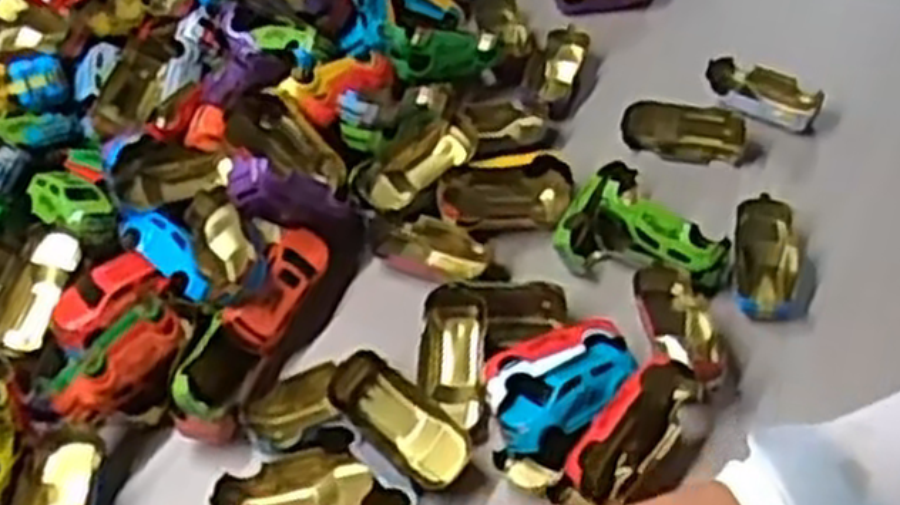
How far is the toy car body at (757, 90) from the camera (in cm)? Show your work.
Endpoints: (705, 71), (821, 113)
Real size ≈ 6.8 cm
Size in pixels = √((821 - 705)² + (113 - 71)²) = 123 px
Focal length ≈ 1140 px
Distance from the camera = focal length · real size / size in pixels = 1140 · 6.8 / 123 = 63.0 cm
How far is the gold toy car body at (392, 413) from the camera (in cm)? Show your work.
Endpoints: (339, 366), (461, 479)
Real size ≈ 7.0 cm
Size in pixels = √((461 - 339)² + (479 - 366)²) = 166 px
Distance from the camera = focal length · real size / size in pixels = 1140 · 7.0 / 166 = 48.1 cm
